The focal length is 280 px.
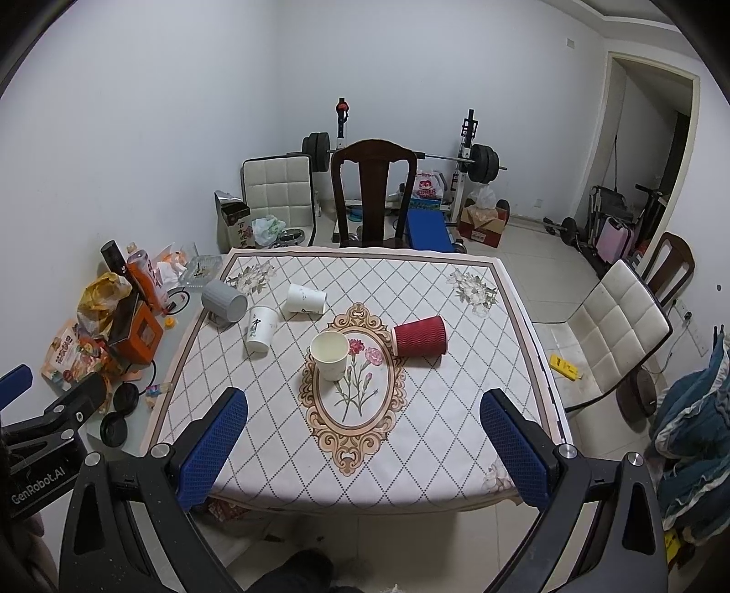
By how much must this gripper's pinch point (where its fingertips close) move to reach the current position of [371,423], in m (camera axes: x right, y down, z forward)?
(0.014, 0.181, 0.377)

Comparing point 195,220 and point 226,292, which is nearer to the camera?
point 226,292

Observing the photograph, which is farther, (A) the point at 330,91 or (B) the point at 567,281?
(B) the point at 567,281

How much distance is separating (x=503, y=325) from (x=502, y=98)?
2.235 m

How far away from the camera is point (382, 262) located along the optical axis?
83.7 cm

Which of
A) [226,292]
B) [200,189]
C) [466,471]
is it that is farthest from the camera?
[200,189]

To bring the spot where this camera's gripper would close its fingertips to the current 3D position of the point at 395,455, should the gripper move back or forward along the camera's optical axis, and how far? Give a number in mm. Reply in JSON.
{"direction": "forward", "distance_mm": 332}

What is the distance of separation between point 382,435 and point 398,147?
125.9 centimetres

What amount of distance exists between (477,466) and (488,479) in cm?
3.6

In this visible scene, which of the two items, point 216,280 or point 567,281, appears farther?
point 567,281

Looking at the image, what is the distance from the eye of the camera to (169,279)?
2.415 feet

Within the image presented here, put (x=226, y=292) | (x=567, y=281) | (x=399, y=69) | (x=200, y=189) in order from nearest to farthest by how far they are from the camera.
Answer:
(x=226, y=292) → (x=200, y=189) → (x=399, y=69) → (x=567, y=281)

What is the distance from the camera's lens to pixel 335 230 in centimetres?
230.1

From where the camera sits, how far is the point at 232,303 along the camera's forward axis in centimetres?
62.6

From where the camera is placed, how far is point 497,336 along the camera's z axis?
2.141ft

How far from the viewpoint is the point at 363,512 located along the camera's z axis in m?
0.413

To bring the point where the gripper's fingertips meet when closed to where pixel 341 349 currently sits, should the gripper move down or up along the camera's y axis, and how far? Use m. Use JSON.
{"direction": "down", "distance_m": 0.039}

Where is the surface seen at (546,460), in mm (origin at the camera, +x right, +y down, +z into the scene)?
(56, 47, 64)

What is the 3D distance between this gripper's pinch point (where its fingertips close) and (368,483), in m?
0.399

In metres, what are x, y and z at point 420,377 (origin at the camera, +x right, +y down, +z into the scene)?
(0.120, 0.143, 0.577)

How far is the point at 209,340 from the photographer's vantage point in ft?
2.060

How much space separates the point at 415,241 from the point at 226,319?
144.7 cm

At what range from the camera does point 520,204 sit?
7.966 ft

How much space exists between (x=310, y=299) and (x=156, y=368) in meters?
0.450

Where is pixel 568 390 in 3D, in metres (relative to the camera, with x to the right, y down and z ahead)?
(0.792, 0.313, 0.844)

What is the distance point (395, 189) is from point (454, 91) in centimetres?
106.8

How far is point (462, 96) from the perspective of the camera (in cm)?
171.5
